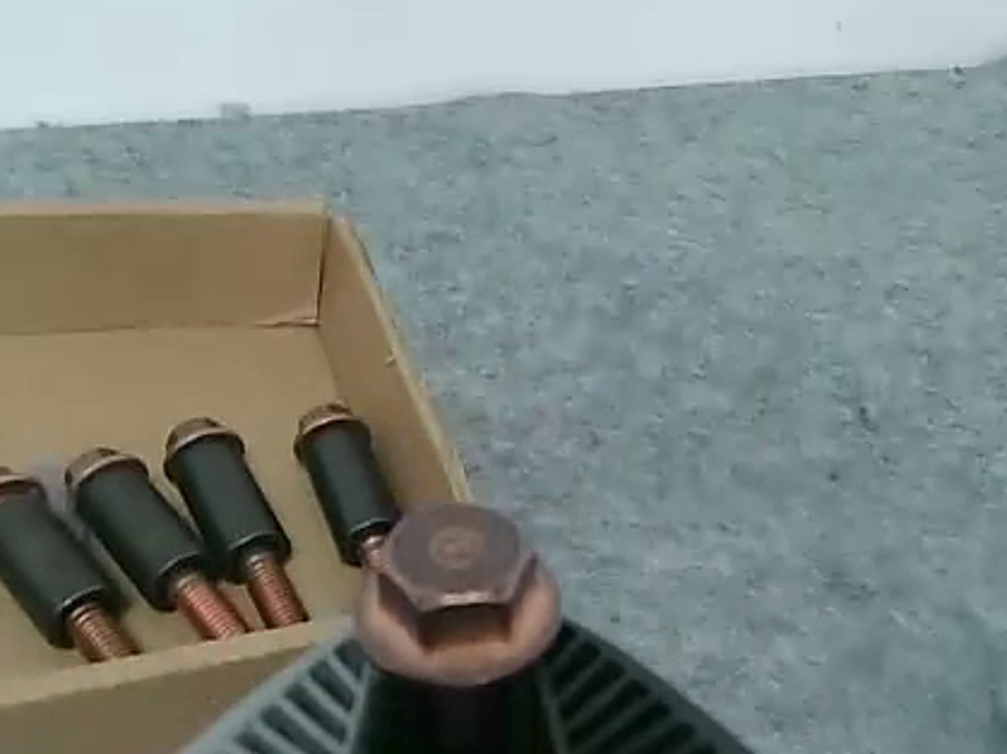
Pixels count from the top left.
Operator: Please work out how wide the copper bolt is. Use centimeters.
Robot: About 2.0 cm
Operator: camera to the copper bolt distance pls
Use centimeters.
Robot: About 11.5 cm
